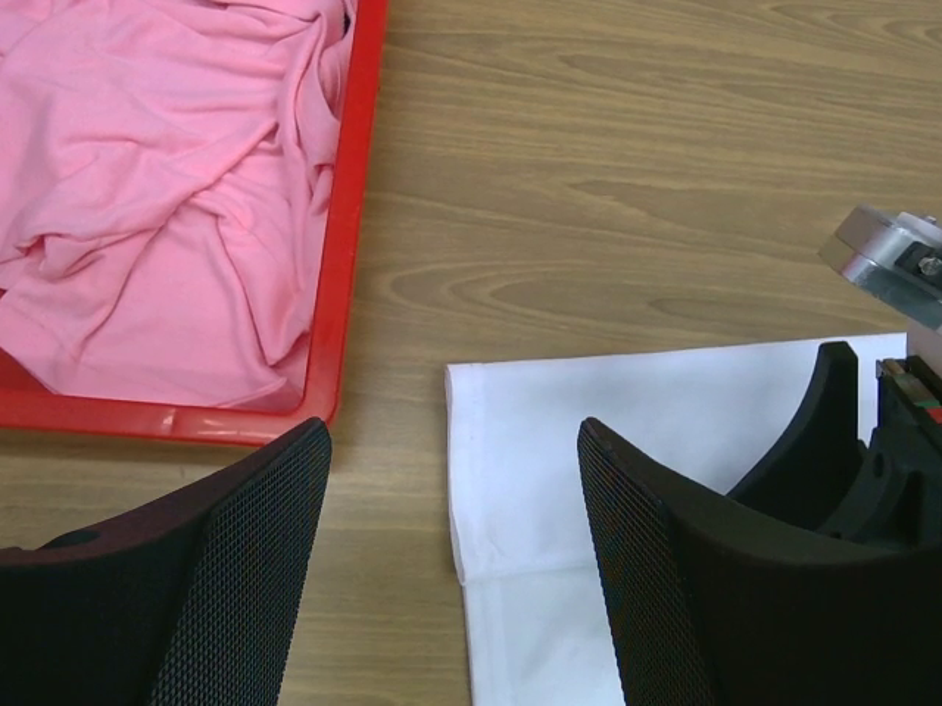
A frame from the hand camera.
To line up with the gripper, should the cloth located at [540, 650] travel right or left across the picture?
left
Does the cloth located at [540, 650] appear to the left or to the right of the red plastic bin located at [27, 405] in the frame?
right
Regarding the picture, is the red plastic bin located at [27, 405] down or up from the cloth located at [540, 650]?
up
